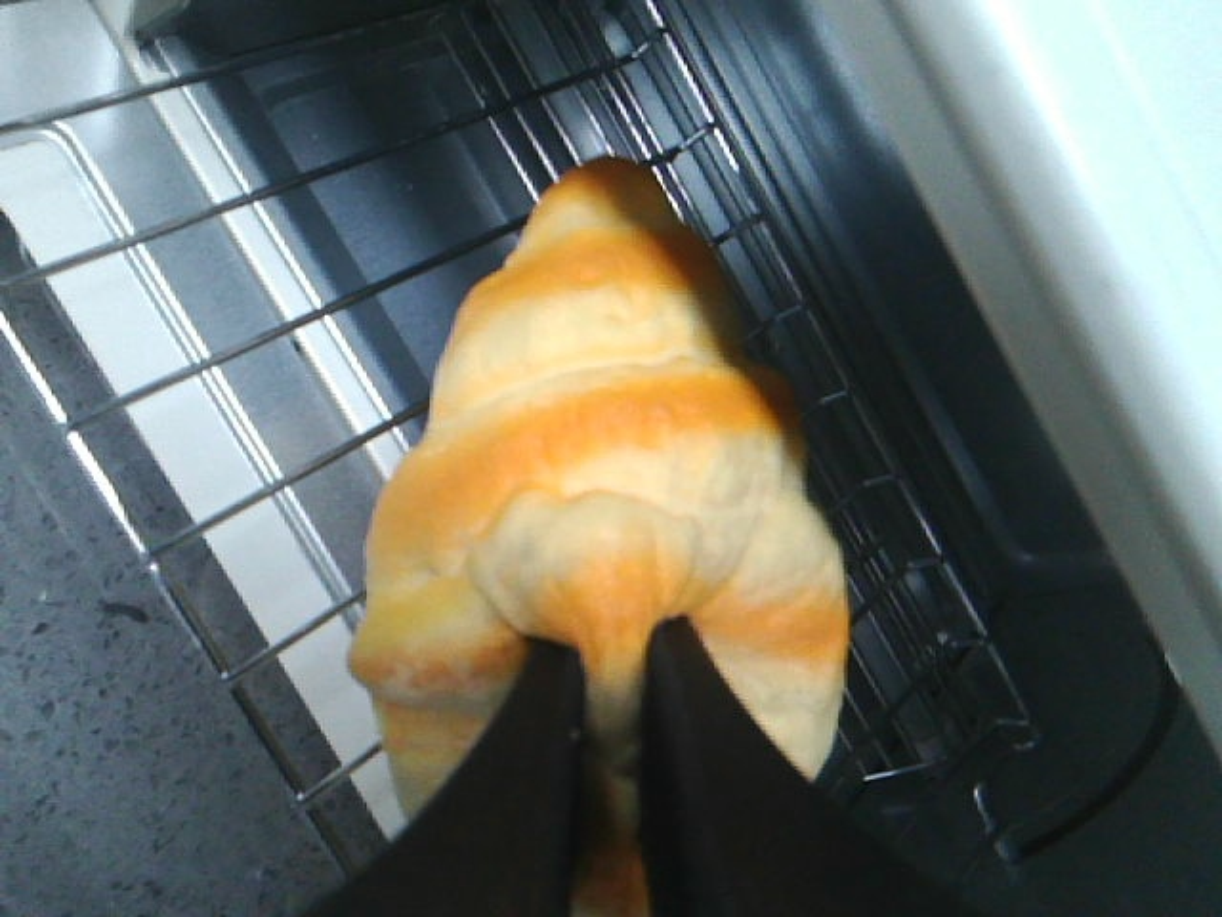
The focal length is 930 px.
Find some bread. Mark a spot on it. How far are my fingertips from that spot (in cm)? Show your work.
Where the fingertips would meet: at (623, 692), depth ~ 11.7 cm
Bread: at (600, 486), depth ~ 10.9 cm
Forward = object depth - fingertip depth = 10.9 - 11.7 = -0.8 cm
Right of the fingertips ~ -0.3 cm
Down from the fingertips ~ -2.6 cm
Straight-line distance = sqrt(forward**2 + right**2 + down**2) = sqrt((-0.8)**2 + (-0.3)**2 + (-2.6)**2) = 2.7 cm
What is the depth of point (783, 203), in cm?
29.7
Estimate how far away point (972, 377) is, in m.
0.298
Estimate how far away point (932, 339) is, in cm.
30.0
